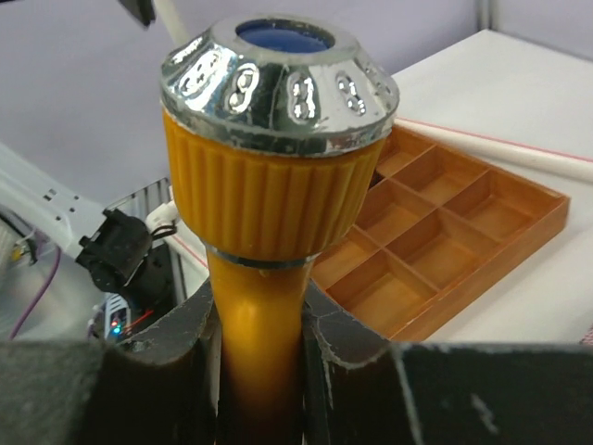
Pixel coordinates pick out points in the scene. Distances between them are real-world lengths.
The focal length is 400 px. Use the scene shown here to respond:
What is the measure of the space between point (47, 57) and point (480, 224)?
0.684 metres

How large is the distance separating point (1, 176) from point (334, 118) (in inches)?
19.63

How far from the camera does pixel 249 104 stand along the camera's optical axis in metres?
0.058

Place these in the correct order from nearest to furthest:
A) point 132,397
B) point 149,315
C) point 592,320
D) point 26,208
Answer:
point 132,397
point 592,320
point 26,208
point 149,315

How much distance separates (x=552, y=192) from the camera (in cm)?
43.8

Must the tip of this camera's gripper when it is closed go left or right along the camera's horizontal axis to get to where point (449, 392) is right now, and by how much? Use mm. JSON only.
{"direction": "right", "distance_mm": 26}

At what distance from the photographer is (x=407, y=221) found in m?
0.527

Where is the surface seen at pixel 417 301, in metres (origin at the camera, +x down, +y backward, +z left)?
(0.086, -0.443, -0.129)

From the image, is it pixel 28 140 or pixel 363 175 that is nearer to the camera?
pixel 363 175

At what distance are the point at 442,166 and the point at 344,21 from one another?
1.187ft

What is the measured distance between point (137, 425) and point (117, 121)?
0.764 m

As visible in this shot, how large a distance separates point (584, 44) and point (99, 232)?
774 mm

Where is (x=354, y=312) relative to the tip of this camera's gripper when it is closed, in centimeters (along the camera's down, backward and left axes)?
(8.5, -31.0, -7.8)

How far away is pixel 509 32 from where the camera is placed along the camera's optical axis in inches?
30.91

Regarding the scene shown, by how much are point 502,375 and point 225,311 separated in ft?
0.196

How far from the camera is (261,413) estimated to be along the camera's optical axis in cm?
8.9

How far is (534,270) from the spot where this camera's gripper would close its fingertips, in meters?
0.387

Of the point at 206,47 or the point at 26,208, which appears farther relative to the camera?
the point at 26,208

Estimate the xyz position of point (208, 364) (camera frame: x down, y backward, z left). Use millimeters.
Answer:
(30, -84, 19)

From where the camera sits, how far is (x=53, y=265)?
2.387ft

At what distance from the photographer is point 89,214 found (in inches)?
18.54

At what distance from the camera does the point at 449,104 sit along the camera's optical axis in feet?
2.230

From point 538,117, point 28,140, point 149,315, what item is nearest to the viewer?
point 149,315

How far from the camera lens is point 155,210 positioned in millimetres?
676

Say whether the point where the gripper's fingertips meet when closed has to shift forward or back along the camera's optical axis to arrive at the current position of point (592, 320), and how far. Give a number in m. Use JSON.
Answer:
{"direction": "forward", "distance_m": 0.237}

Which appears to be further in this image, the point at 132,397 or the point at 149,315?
the point at 149,315

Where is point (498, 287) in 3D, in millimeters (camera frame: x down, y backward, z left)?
(68, -432, -209)
